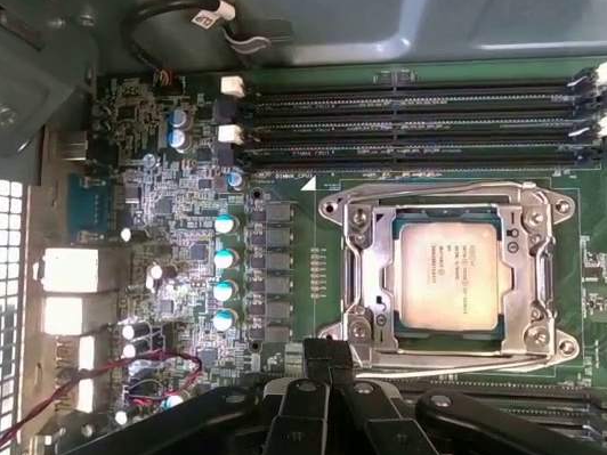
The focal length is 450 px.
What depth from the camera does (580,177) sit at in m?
0.183

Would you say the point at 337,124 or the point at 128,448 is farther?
the point at 337,124

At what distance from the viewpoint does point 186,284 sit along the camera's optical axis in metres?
0.199

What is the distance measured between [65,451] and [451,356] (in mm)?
162

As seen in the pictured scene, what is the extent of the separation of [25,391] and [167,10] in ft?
0.496

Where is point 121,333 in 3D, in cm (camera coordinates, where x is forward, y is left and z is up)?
(19.8, 8.1, -4.7)

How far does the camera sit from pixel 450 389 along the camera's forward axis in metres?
0.184

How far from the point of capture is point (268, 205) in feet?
0.633

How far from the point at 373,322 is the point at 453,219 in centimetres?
5.2

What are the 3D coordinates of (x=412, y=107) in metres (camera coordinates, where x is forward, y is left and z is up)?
(0.190, -0.046, 0.051)

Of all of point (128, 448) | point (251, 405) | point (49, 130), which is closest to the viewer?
point (128, 448)

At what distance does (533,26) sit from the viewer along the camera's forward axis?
165 mm

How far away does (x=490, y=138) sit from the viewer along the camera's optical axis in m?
0.186

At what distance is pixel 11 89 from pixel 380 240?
0.457 ft

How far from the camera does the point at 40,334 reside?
0.585ft

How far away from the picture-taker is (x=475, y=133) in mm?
187
